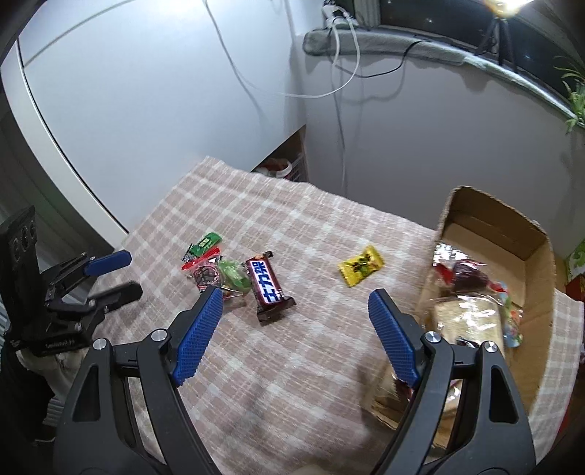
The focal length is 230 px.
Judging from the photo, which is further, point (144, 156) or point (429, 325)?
point (144, 156)

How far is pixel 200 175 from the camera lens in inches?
15.13

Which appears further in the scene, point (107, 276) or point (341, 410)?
point (107, 276)

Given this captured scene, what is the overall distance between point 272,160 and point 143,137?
527mm

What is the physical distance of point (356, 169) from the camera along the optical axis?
72.3 centimetres

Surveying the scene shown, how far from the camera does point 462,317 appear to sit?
0.147 m

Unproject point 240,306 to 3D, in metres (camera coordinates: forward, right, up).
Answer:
(0.232, -0.058, -0.083)

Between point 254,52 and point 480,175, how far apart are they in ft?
2.166

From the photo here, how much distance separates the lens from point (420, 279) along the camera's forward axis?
0.709 feet

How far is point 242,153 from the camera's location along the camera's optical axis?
0.529 meters

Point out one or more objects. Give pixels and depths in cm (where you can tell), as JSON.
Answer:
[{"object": "bread pack", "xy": [464, 318], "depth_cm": 14.6}, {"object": "yellow packet", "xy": [360, 264], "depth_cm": 23.0}, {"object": "green packet", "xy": [206, 242], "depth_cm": 27.9}, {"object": "cardboard box", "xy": [540, 277]}, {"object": "brown chocolate bar", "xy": [268, 287], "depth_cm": 22.0}]

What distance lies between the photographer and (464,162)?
456 mm

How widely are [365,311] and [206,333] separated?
0.168 metres

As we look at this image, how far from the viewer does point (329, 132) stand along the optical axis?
677mm

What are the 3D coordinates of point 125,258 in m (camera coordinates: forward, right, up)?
(0.189, -0.178, -0.030)

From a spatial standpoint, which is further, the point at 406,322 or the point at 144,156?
the point at 144,156

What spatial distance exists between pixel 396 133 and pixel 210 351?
0.641 m

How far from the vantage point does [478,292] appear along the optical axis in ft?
0.522
